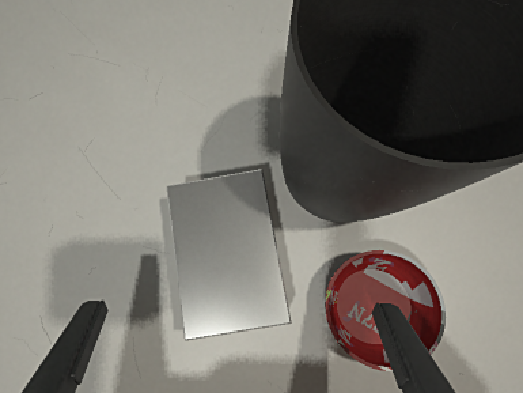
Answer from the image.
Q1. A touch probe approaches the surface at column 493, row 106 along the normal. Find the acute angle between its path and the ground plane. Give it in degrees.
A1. ~1°

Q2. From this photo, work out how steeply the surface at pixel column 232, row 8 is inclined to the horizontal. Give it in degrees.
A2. ~0°

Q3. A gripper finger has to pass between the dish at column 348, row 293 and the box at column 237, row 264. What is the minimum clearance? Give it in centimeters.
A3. ~1.8 centimeters

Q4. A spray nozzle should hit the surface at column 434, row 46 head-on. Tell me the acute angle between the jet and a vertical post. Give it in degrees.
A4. ~88°

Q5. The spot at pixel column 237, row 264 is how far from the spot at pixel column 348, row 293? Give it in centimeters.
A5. ~6.4 centimeters

